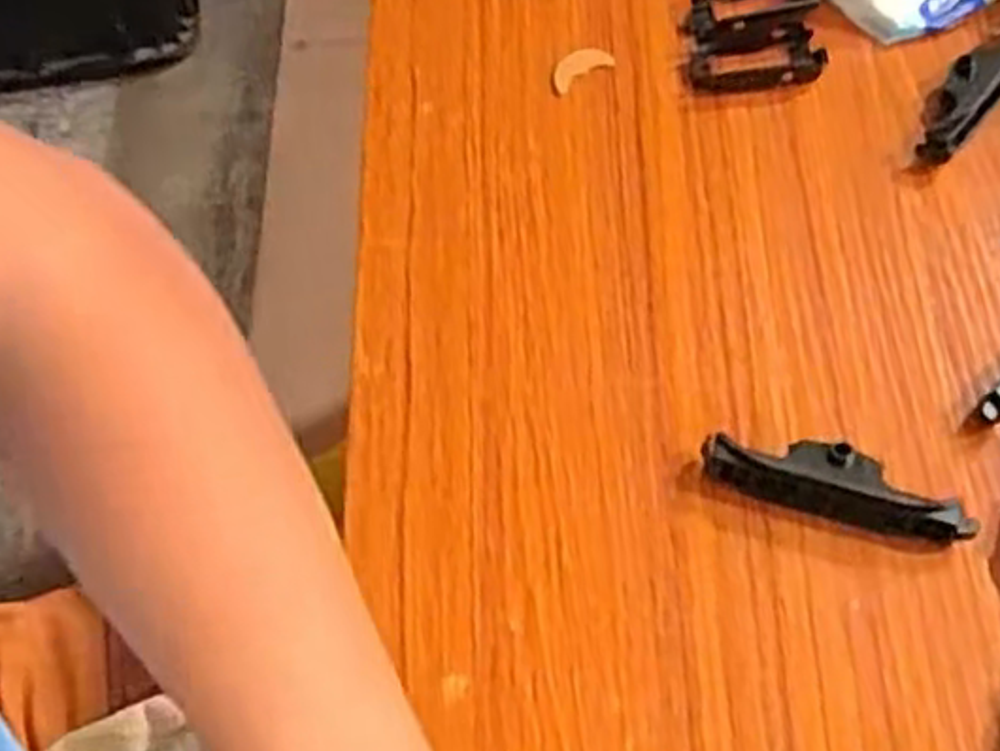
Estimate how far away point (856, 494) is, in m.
0.368
